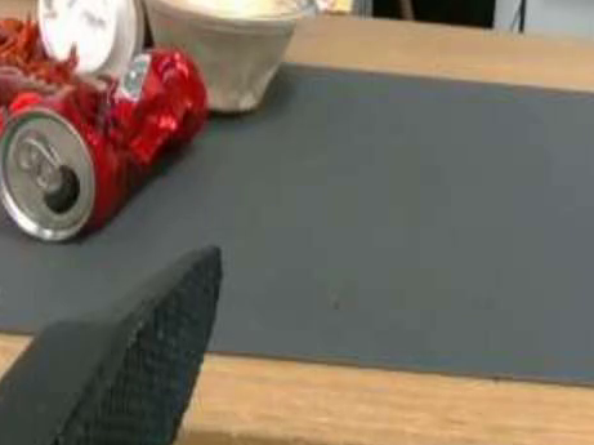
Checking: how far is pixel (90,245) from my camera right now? 0.353 m
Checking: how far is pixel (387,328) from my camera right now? 0.280 m
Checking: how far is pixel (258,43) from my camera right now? 0.463 m
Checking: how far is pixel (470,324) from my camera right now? 0.280 m
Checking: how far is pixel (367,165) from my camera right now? 0.432 m
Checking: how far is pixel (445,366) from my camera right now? 0.256 m
